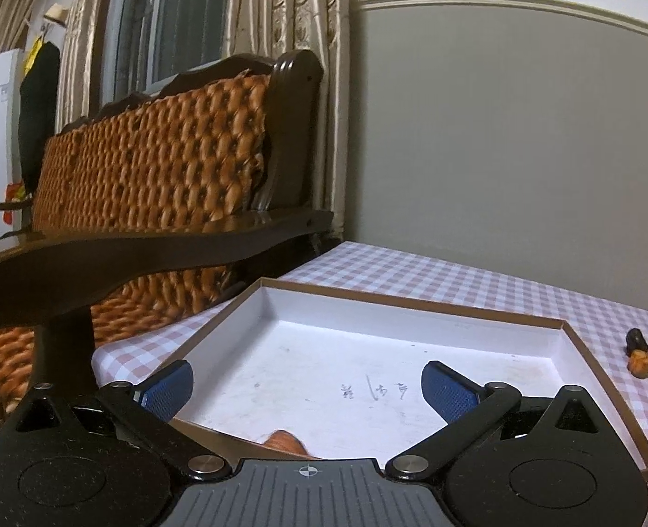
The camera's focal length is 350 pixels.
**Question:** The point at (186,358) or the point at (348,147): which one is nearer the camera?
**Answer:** the point at (186,358)

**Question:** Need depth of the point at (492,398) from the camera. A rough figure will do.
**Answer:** 8 cm

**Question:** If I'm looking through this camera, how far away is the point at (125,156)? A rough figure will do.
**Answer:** 83 cm

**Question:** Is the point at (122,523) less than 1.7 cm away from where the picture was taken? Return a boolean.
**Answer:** false

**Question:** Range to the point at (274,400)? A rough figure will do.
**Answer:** 24 cm

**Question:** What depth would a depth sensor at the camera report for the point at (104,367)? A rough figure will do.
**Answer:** 26 cm

